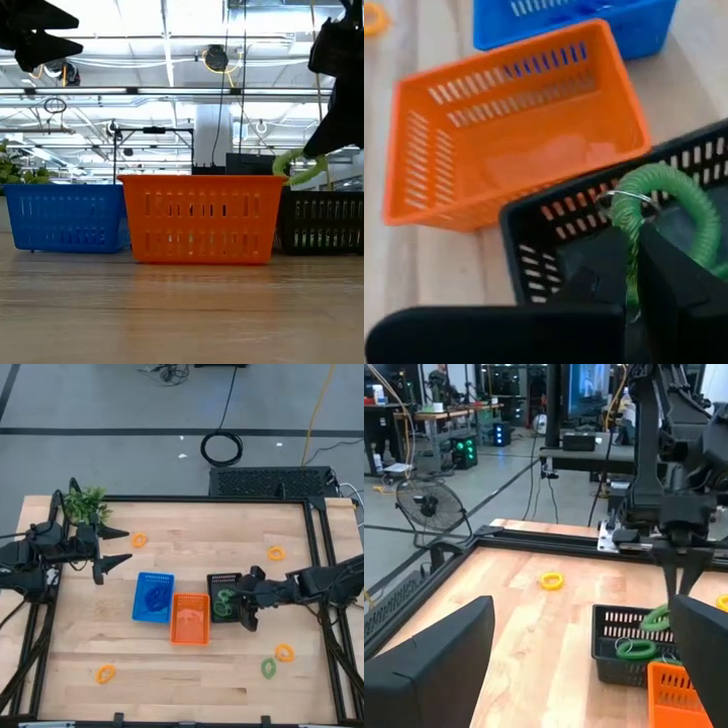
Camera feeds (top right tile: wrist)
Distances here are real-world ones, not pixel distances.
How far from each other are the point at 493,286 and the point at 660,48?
219 mm

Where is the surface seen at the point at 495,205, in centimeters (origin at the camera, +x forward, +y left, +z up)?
(19.1, 2.8, -1.3)

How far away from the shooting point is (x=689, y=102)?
9.03 inches

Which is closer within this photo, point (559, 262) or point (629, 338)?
point (629, 338)

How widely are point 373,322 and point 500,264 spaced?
0.086 metres

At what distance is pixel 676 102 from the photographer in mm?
233

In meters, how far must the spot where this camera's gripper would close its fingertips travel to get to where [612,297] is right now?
0.049

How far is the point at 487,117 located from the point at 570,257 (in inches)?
5.25

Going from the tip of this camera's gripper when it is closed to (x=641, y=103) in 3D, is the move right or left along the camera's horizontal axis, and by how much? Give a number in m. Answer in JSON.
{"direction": "right", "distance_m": 0.046}

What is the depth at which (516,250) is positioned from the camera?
0.543 feet

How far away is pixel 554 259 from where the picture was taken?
201 millimetres

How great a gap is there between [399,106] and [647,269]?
0.208 m

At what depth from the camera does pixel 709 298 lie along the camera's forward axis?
5.6 centimetres

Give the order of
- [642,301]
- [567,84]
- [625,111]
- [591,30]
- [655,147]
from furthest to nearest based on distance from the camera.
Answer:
1. [567,84]
2. [591,30]
3. [625,111]
4. [655,147]
5. [642,301]

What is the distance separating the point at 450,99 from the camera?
254 mm

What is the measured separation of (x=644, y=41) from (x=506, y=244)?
7.38 inches

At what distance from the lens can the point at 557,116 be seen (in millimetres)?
256

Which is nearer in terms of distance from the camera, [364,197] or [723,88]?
[723,88]

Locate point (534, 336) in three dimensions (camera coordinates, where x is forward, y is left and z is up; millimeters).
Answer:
(35, 1, -16)

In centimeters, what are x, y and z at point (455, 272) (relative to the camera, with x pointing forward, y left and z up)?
(22.3, 5.8, -5.9)

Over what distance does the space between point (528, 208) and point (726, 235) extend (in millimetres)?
117

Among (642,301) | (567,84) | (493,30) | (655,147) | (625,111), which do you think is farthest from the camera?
(493,30)

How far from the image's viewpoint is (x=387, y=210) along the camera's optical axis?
19.0 cm

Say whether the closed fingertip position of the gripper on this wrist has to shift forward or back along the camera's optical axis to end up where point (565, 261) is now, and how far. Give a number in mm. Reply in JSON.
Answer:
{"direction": "forward", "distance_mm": 96}

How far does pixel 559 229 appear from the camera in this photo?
0.202 m

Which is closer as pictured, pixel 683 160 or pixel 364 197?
pixel 683 160

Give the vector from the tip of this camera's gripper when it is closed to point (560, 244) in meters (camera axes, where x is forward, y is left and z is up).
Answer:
(0.099, 0.017, -0.021)
